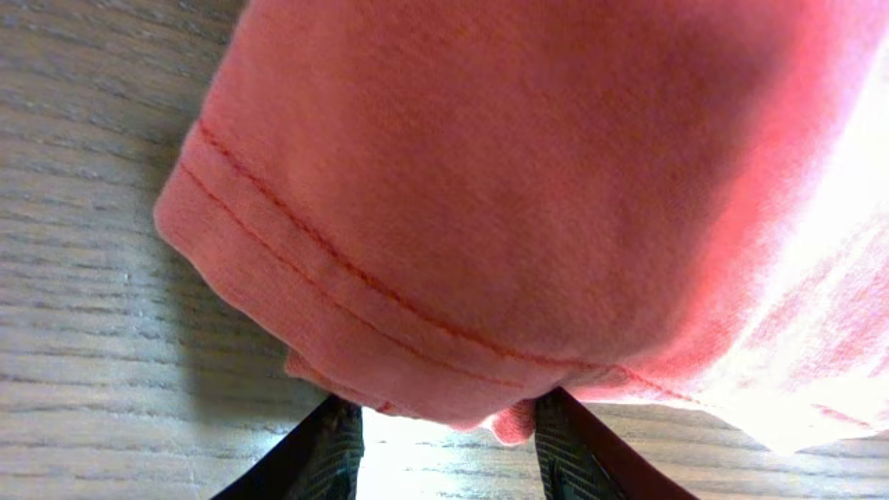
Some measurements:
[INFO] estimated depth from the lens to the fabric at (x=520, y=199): 0.08 m.
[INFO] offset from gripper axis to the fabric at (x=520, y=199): 0.01 m to the right, then 0.05 m up.
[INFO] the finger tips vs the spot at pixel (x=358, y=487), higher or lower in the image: Higher.
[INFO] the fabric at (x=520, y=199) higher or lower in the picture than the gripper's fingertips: Higher.
